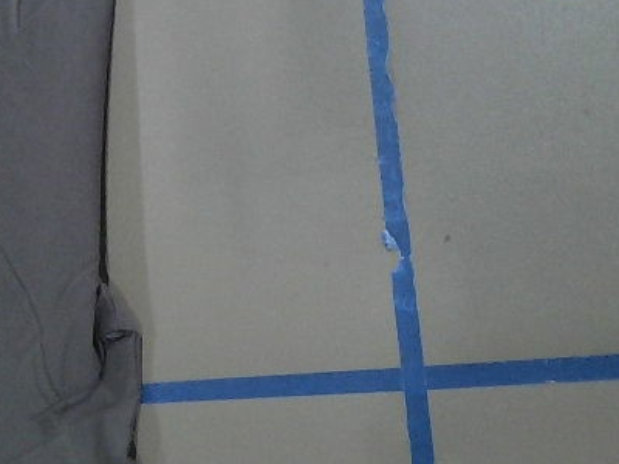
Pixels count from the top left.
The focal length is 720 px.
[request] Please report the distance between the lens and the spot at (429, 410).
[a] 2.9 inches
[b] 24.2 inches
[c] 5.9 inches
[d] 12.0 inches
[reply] [d]
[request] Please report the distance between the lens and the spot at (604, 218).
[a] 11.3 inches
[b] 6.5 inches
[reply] [a]
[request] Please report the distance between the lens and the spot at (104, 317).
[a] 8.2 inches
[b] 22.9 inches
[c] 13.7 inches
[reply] [c]
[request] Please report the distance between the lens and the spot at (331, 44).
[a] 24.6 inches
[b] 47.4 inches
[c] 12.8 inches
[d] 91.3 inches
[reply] [c]
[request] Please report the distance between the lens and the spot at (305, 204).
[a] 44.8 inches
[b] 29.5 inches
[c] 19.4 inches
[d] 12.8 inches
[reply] [d]
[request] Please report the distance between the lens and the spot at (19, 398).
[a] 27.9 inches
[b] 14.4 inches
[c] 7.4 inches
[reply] [b]
